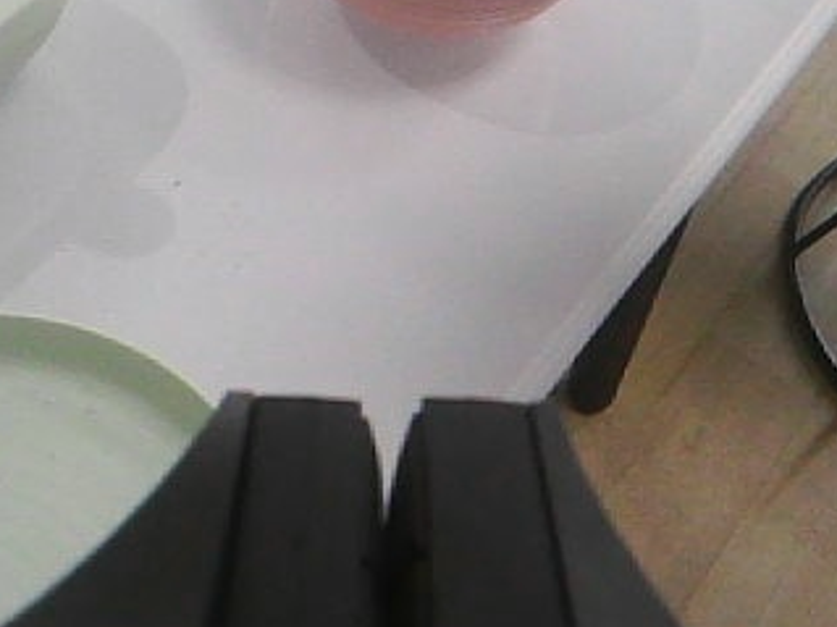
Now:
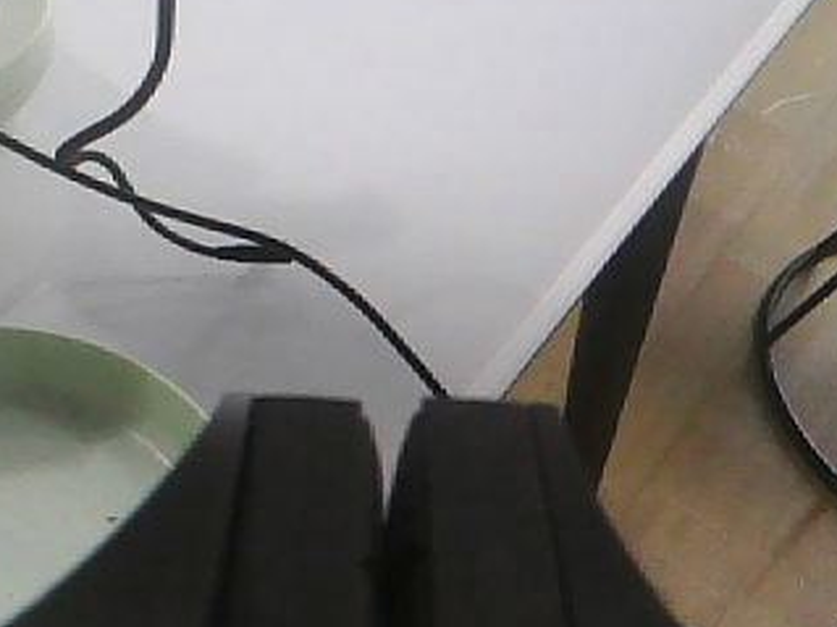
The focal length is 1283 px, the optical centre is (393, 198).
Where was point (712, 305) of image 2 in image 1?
[739, 211]
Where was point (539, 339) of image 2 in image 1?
[592, 332]
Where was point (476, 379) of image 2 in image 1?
[523, 375]
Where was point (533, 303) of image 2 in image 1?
[587, 289]
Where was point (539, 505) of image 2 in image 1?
on the gripper
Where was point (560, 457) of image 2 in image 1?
on the gripper
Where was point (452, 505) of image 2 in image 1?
on the gripper
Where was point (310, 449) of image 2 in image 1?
on the gripper
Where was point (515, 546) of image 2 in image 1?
on the gripper
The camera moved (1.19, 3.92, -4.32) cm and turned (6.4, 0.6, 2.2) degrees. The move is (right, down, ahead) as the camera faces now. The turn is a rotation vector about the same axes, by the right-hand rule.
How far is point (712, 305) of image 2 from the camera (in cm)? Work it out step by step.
Same point in image 1: (739, 211)
Lens distortion: small
Without the rotation = (739, 211) rotated by (-6.4, -0.6, -2.2) degrees = (730, 342)
Parallax in y = 342 − 305 = 37 px
Pixels from centre = 342 − 198 = 144 px
Depth = (focal length × move down − pixels from centre × move ahead) ÷ parallax = (1283 × 3.92 − 144 × (-4.32)) ÷ 37 = (5029.36 − (-622.08)) ÷ 37 = 5651.44 ÷ 37 = 152.7 cm
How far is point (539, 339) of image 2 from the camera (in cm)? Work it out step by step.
Same point in image 1: (592, 332)
Lens distortion: small
Without the rotation = (592, 332) rotated by (-6.4, -0.6, -2.2) degrees = (590, 471)
Parallax in y = 471 − 339 = 132 px
Pixels from centre = 471 − 198 = 273 px
Depth = (focal length × move down − pixels from centre × move ahead) ÷ parallax = (1283 × 3.92 − 273 × (-4.32)) ÷ 132 = (5029.36 − (-1179.36)) ÷ 132 = 6208.72 ÷ 132 = 47.0 cm
